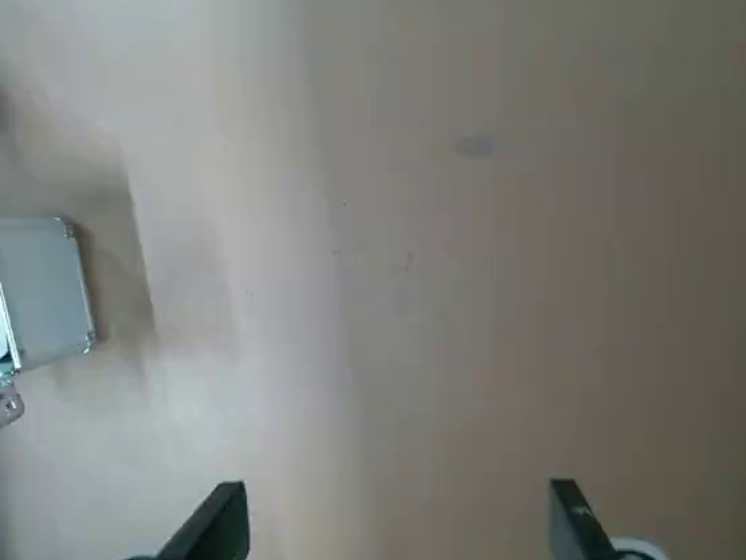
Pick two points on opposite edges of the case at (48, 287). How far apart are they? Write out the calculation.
Real span ≈ 16.5 cm
Opposite edges: (48, 215), (48, 363)
Span in pixels = 363 - 215 = 148 px
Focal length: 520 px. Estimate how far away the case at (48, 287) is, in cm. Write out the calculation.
Depth = focal length × real span / span in pixels = 520 × 16.5 / 148 = 58.0 cm
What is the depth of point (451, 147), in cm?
57.1
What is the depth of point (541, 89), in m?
0.555
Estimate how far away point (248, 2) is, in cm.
56.1
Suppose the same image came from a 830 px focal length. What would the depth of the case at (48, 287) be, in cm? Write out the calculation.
Depth = focal length × real span / span in pixels = 830 × 16.5 / 148 = 92.5 cm
